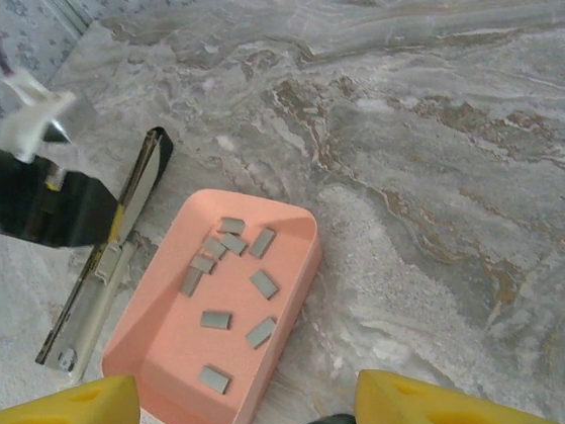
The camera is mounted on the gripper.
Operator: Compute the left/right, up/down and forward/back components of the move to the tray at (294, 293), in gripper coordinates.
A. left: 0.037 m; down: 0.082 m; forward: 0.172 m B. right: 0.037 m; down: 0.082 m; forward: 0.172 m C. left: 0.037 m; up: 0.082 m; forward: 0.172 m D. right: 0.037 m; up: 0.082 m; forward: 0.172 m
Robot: B
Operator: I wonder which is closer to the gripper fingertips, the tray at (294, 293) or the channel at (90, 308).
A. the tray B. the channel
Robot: A
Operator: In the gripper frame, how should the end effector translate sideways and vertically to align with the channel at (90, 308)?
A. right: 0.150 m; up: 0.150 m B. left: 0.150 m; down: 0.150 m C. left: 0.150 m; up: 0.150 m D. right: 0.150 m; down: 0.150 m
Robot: B
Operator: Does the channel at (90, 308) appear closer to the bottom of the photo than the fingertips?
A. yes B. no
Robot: B
